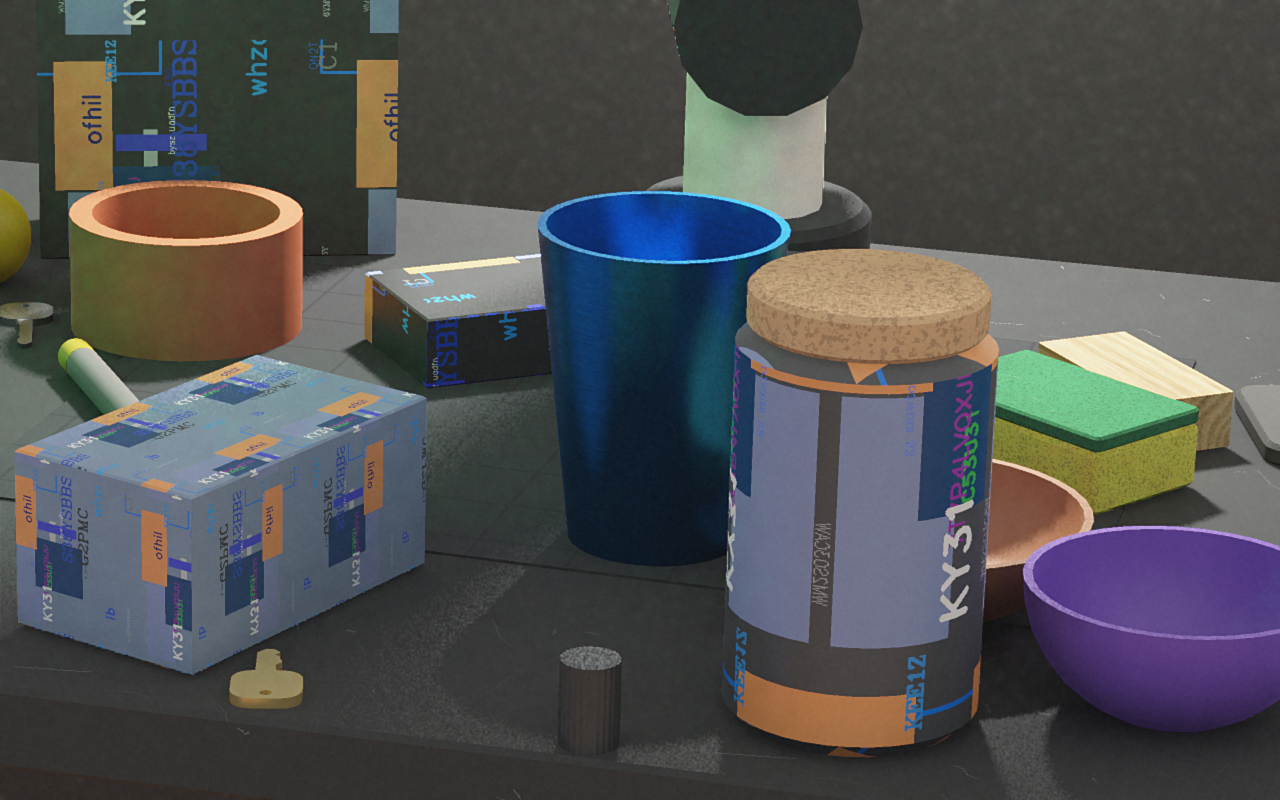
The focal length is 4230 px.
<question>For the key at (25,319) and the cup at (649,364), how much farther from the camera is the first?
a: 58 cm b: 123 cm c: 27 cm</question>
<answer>c: 27 cm</answer>
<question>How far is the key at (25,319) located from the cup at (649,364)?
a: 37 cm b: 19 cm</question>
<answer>a: 37 cm</answer>
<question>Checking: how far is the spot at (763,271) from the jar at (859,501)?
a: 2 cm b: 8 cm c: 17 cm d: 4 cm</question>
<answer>b: 8 cm</answer>
